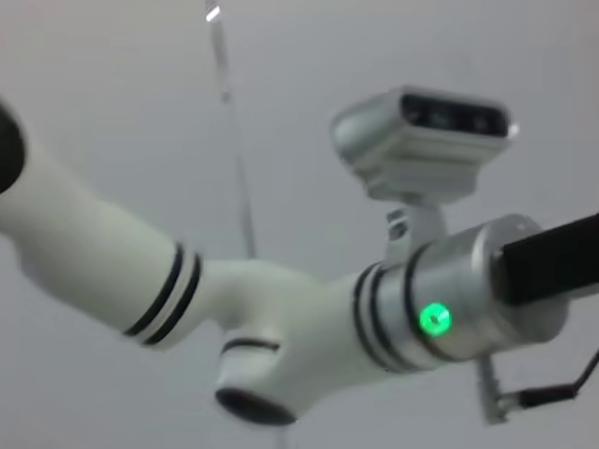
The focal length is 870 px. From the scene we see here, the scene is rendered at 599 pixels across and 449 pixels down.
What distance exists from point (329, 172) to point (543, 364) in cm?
30.0

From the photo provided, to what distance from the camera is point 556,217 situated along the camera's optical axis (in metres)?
0.908

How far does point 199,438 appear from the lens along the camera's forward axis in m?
0.846

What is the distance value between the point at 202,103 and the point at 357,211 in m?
0.186

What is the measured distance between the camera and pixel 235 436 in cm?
85.1

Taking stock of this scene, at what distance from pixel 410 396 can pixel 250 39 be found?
39.0 cm

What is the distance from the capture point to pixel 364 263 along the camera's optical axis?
87.5cm

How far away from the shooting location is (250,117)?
0.865 m

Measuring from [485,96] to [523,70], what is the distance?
0.049 m

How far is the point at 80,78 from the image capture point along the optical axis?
2.771ft

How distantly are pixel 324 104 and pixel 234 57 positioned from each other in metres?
0.099

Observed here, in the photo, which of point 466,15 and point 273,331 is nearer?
point 273,331

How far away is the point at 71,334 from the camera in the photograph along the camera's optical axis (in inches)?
32.86

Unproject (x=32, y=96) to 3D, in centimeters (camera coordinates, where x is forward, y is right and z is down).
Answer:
(83.7, -25.2, -12.1)

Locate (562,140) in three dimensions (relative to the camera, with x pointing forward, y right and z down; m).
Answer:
(0.912, 0.272, -0.087)

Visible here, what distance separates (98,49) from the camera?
2.785 feet

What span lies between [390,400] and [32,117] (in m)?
0.444

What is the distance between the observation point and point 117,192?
843mm

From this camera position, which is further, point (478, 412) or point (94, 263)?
point (478, 412)

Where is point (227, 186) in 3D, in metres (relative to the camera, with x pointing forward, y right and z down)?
(0.859, -0.071, -0.037)
